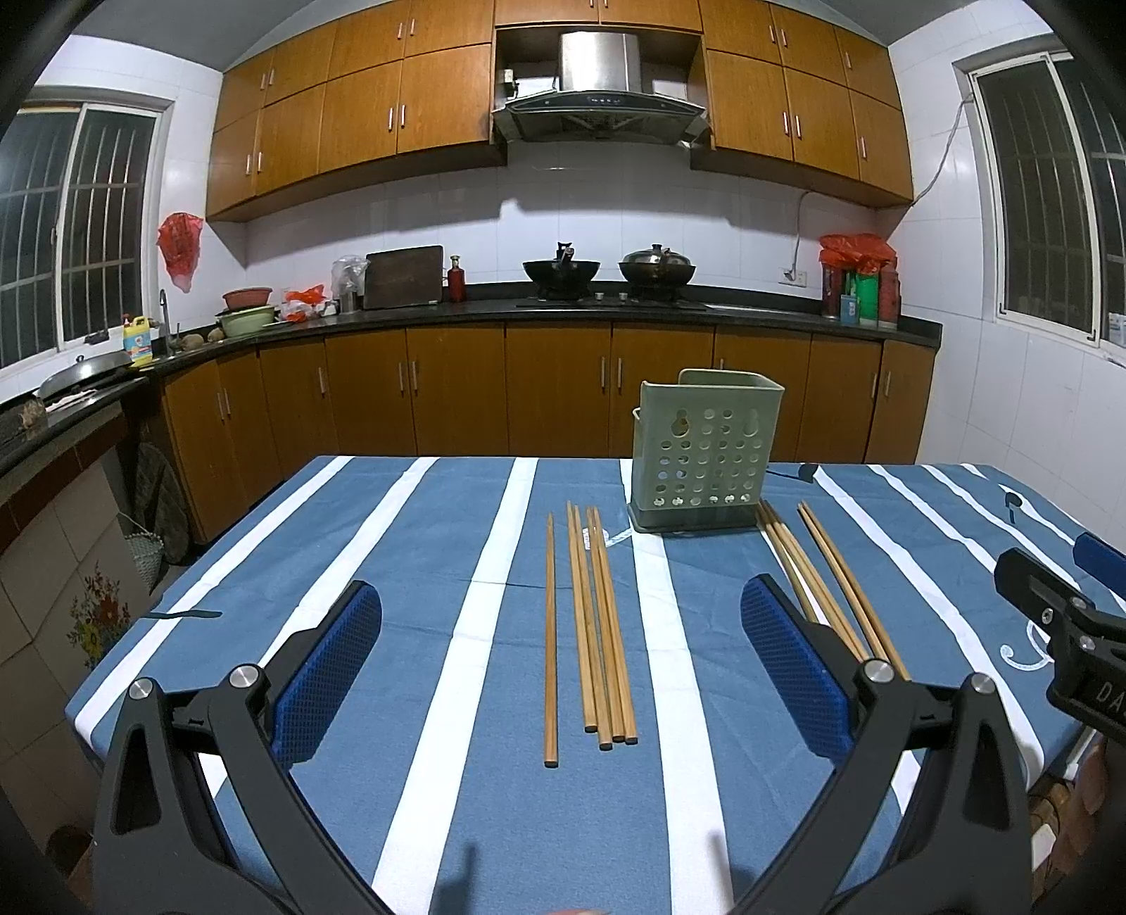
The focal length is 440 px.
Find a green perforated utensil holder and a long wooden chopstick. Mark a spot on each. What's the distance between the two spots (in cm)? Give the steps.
Green perforated utensil holder: at (701, 430), depth ≈ 35.9 cm
Long wooden chopstick: at (865, 614), depth ≈ 26.5 cm
Offset across the image ≈ 19.0 cm
Depth offset = 35.9 − 26.5 = 9.4 cm
Straight-line distance = √(offset across the image² + depth offset²) = √(19.0² + 9.4²) = 21.2 cm
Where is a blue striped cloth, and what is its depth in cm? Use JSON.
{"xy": [428, 780], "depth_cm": 16.8}
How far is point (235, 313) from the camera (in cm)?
165.5
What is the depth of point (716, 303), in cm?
190.6
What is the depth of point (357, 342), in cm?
149.3
